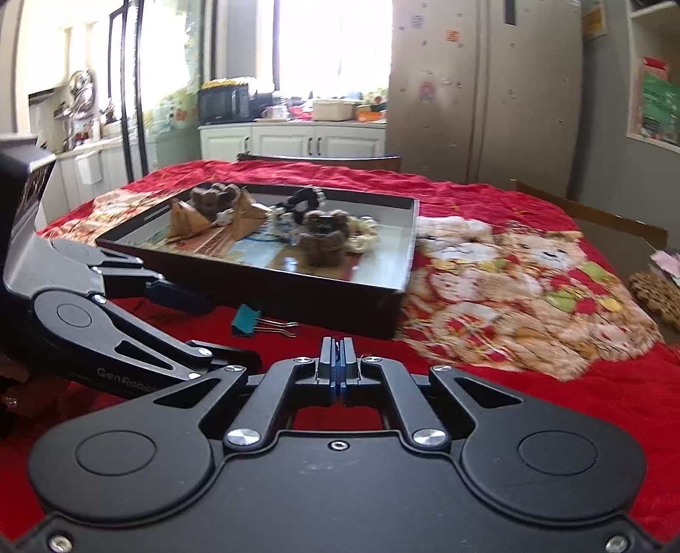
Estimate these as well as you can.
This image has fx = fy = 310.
Relative to the camera, the surface at (232, 389) sits at a depth of seven centimetres.
The surface at (570, 235) lies at a distance from the surface at (250, 31) of about two hundred fifty-three centimetres.
From the viewpoint of this photo, the surface at (102, 293) is fourteen centimetres away.
Seen from the camera, the surface at (234, 280) lies at a depth of twenty-three centimetres.
The distance between the camera and the surface at (250, 31) comes out to one hundred eighty-seven centimetres.
From where the picture was taken, the surface at (424, 211) is about forty-five centimetres away.
The surface at (253, 243) has a depth from the camera of thirty-four centimetres.
